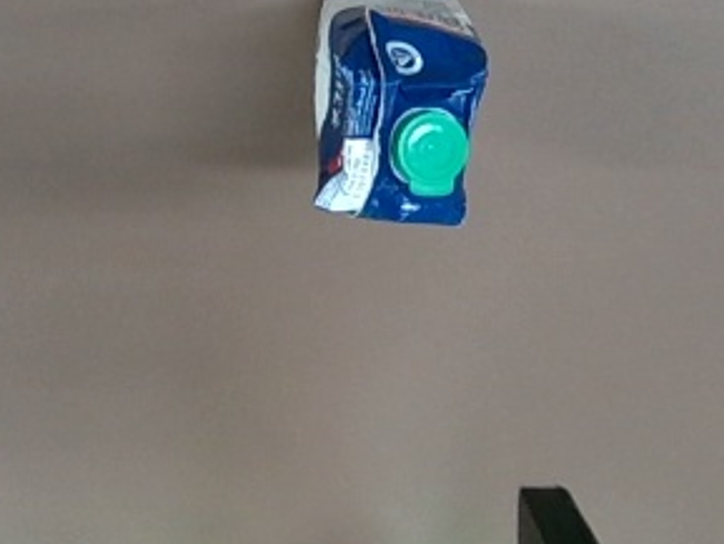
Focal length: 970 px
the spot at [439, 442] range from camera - 27.5 in
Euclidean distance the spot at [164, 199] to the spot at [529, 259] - 9.4 in
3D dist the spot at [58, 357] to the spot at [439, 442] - 10.6 in
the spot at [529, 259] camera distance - 25.2 in
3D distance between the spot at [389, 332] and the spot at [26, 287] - 9.6 in
